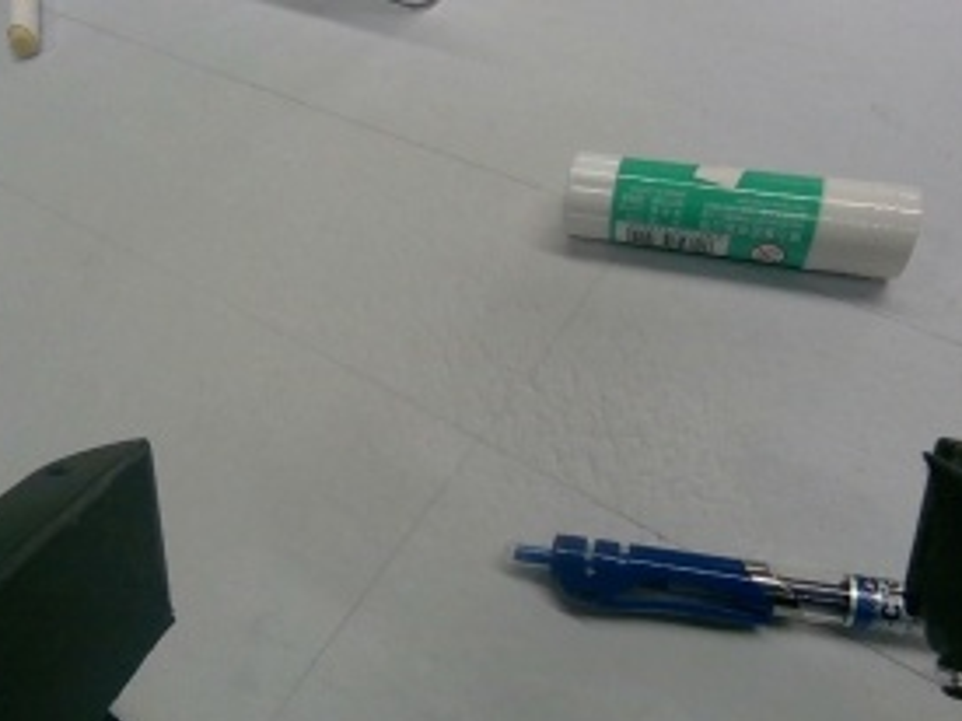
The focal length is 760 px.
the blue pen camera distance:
17.8 cm
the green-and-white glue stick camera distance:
21.7 cm
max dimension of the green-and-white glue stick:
9.9 cm
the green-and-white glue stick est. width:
2.6 cm
